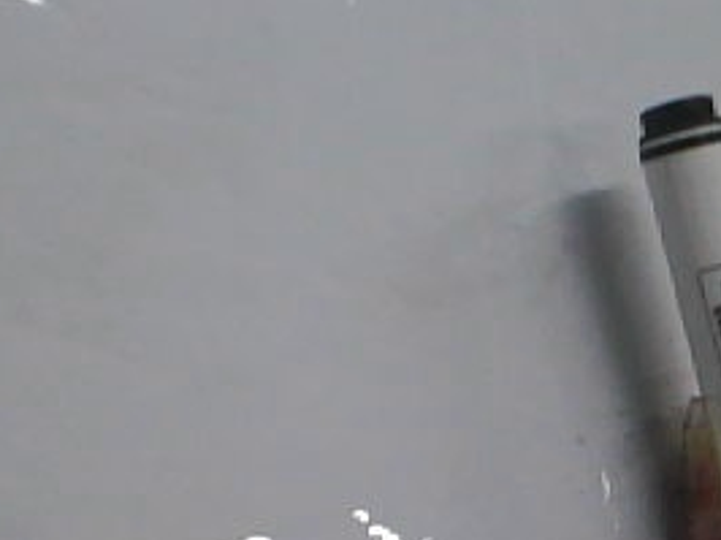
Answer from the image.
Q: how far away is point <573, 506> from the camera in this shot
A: about 21.9 cm
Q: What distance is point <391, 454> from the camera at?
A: about 21.0 cm
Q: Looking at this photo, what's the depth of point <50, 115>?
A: about 20.1 cm
